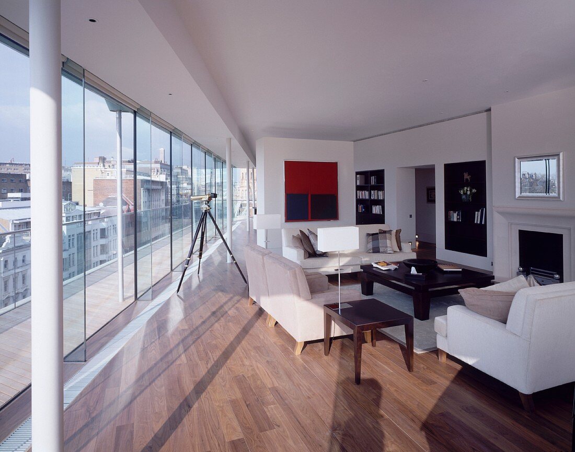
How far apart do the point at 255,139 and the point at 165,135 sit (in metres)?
4.23

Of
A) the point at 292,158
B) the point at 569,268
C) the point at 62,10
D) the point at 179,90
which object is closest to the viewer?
the point at 62,10

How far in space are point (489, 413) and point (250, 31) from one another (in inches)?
147

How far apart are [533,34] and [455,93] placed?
2.05 meters

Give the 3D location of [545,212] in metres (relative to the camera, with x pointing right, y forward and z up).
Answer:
(4.04, 5.74, 0.20)

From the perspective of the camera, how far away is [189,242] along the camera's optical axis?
848cm

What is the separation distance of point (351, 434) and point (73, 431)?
170 cm

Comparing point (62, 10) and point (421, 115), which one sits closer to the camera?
point (62, 10)

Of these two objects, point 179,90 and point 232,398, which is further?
point 179,90

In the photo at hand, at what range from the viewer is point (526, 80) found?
515 centimetres

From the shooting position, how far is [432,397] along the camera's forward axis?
259cm

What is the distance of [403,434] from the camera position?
7.18ft

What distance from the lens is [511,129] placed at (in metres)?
6.31

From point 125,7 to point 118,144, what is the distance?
8.14 ft

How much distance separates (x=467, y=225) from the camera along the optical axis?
7.95 metres

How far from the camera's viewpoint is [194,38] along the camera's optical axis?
3.71 meters

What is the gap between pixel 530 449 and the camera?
6.67 feet

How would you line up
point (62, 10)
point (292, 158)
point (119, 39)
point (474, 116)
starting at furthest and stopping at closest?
1. point (292, 158)
2. point (474, 116)
3. point (119, 39)
4. point (62, 10)

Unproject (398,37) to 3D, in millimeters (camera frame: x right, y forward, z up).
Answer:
(1127, 3730, 1918)

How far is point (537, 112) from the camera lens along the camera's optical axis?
5.93 metres

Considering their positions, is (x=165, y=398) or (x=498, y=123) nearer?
(x=165, y=398)

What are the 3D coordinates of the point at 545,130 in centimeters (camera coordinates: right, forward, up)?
(411, 582, 151)

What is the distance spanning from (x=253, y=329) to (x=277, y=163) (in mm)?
5474
